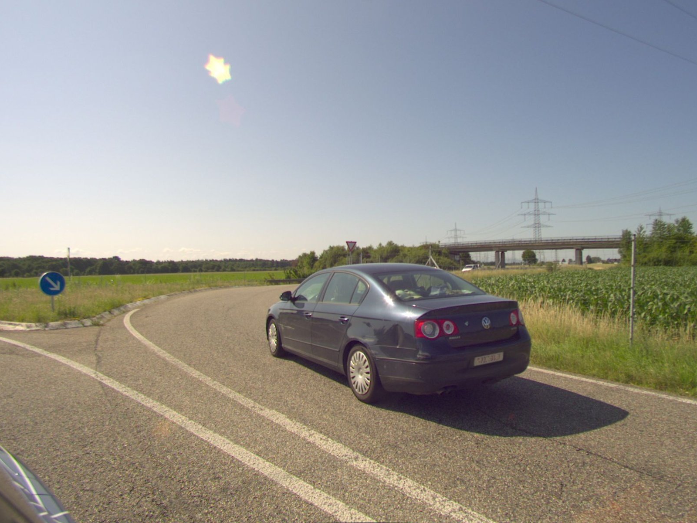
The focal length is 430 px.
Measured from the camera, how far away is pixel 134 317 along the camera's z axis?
12682 millimetres

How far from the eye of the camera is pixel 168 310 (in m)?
14.9

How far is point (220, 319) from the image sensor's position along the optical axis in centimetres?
1218

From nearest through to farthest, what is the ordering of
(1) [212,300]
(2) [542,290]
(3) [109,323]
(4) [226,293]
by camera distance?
1. (2) [542,290]
2. (3) [109,323]
3. (1) [212,300]
4. (4) [226,293]

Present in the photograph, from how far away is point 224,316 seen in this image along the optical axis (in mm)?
12890

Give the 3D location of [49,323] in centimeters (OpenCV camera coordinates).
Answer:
(-692, 140, 1045)

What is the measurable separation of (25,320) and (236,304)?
6.96m

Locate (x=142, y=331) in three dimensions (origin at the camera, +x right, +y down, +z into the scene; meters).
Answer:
(-4.59, 1.52, 9.98)

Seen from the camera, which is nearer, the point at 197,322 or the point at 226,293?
the point at 197,322

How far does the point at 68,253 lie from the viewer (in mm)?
25100

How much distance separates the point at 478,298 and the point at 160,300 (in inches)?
680

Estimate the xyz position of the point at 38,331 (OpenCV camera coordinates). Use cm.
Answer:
(-691, 151, 1006)

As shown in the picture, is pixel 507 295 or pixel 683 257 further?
pixel 683 257

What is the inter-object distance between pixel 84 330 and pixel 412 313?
844 centimetres

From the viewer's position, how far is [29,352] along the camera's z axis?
7.64 meters

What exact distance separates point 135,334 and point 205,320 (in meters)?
2.39

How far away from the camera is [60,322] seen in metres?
10.5

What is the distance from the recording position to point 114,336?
30.8ft

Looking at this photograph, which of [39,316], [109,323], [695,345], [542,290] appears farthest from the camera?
[109,323]

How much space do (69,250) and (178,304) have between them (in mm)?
12347

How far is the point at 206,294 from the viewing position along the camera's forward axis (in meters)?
23.6

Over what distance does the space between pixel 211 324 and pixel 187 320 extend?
1463 millimetres

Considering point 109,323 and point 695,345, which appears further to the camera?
point 109,323
